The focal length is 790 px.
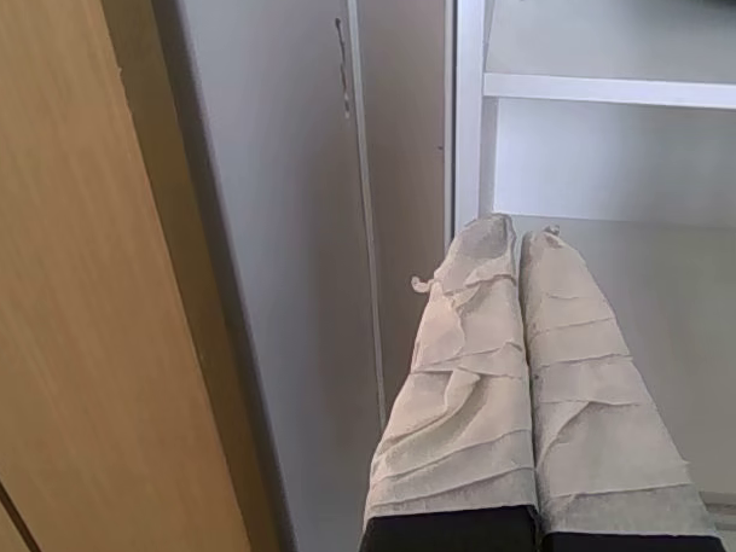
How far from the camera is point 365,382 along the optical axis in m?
0.582

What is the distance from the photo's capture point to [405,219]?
0.500 metres

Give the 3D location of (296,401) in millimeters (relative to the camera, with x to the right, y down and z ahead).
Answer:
(-54, 96, 612)

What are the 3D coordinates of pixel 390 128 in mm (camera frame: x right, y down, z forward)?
(14, -85, 463)

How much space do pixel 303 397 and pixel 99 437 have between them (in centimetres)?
14.9

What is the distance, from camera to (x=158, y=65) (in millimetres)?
385

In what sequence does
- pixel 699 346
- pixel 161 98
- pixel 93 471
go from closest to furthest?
pixel 161 98
pixel 93 471
pixel 699 346

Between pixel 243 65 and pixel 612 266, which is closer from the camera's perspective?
pixel 243 65

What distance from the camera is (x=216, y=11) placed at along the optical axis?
43.1 cm

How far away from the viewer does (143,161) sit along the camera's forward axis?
0.379 meters

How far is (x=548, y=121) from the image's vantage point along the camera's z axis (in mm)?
1002

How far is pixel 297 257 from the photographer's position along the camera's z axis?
0.527 metres

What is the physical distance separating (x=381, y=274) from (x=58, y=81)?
23.2cm

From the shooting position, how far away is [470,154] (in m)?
0.511

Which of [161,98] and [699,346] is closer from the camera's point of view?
[161,98]

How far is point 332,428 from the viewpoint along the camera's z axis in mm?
620

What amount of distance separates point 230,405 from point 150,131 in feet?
0.643

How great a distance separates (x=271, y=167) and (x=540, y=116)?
0.591 metres

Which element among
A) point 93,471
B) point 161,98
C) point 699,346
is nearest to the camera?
point 161,98

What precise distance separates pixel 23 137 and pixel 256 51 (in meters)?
0.127

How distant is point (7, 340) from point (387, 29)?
0.944 ft

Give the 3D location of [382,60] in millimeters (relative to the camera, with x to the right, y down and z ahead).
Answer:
(8, -118, 439)

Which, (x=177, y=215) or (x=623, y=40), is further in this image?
(x=623, y=40)
